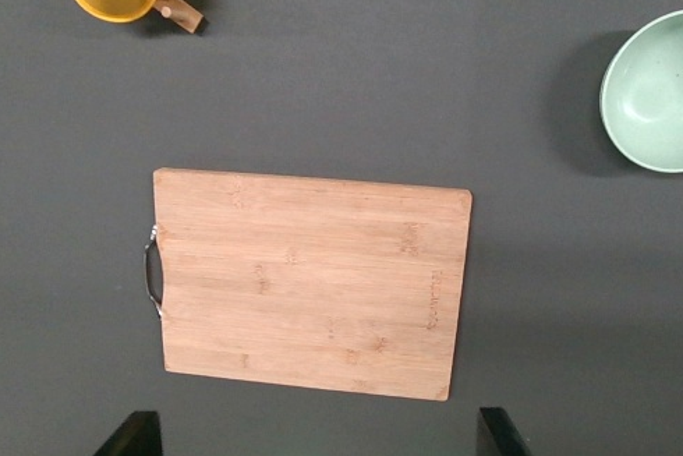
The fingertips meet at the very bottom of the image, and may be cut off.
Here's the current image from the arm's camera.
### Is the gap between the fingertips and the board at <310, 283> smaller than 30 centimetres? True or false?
False.

